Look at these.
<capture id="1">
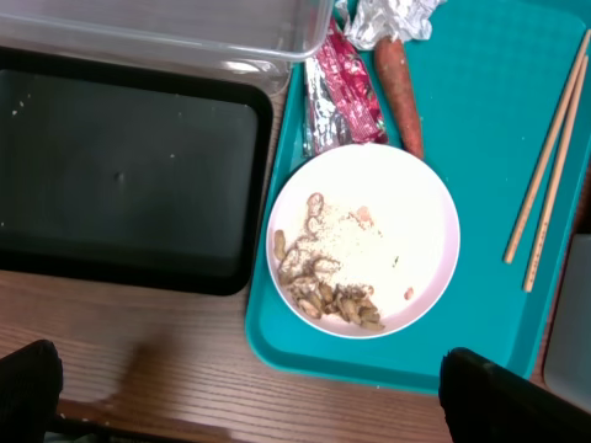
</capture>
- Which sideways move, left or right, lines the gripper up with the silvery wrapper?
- Right
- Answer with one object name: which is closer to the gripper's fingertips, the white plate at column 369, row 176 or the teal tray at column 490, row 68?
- The white plate
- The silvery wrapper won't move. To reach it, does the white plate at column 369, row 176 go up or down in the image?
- Up
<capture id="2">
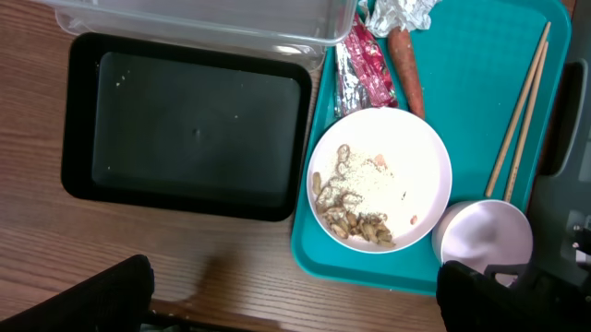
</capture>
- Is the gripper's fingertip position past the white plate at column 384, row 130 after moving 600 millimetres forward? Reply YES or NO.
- YES
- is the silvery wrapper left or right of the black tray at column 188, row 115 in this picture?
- Right
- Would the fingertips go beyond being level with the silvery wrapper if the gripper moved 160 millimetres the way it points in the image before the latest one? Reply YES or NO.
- NO
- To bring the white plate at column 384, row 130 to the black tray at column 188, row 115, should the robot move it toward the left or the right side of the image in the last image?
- Left
